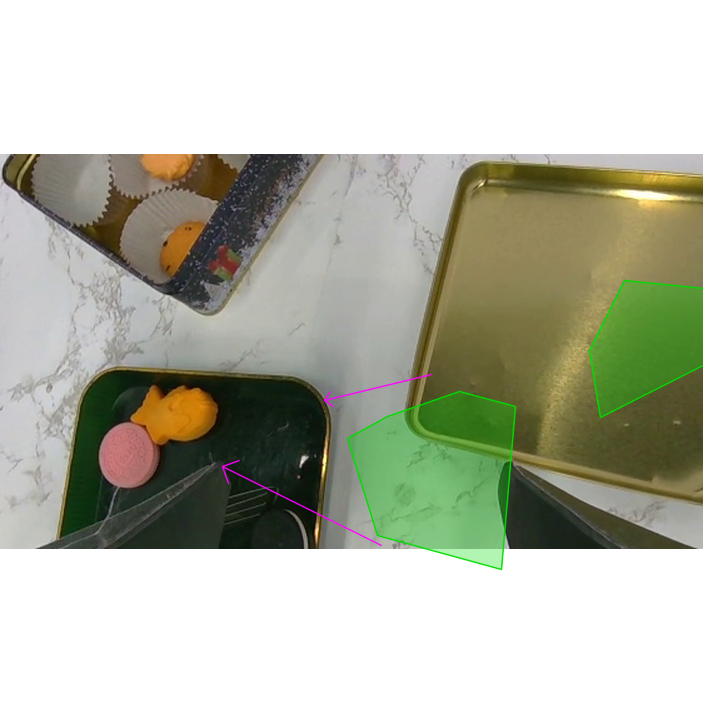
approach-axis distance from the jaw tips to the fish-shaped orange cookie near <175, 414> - 122 mm
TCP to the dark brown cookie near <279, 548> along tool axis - 42 mm
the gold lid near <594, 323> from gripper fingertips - 197 mm
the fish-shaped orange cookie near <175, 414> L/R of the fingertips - left
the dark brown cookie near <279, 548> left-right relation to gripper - left
